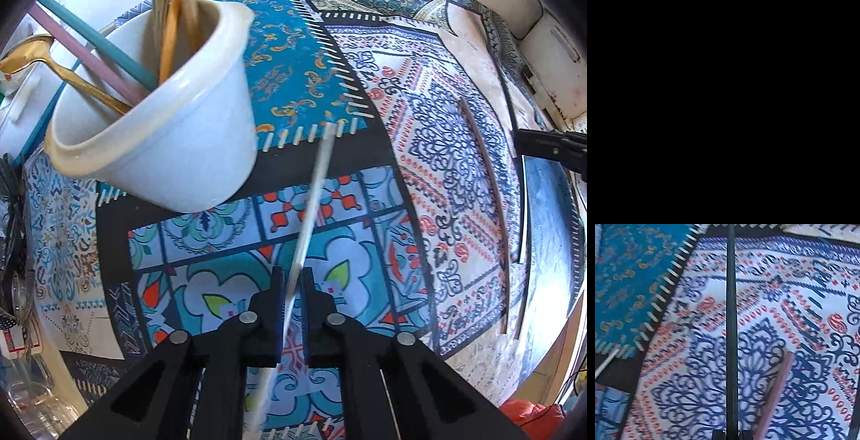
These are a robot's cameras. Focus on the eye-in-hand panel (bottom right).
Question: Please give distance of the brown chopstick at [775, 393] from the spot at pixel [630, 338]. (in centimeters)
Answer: 14.1 cm.

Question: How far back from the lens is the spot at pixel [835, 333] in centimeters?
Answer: 17.4 cm.

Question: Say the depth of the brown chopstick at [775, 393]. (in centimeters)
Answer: 16.7 cm.

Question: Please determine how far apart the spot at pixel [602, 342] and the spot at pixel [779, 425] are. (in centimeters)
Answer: 18.8 cm.

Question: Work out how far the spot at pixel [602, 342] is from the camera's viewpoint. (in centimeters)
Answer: 23.1 cm.

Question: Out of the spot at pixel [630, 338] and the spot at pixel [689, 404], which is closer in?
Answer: The spot at pixel [689, 404].

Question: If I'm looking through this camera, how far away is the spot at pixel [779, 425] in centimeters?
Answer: 15.5 cm.

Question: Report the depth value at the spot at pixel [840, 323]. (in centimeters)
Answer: 17.7 cm.

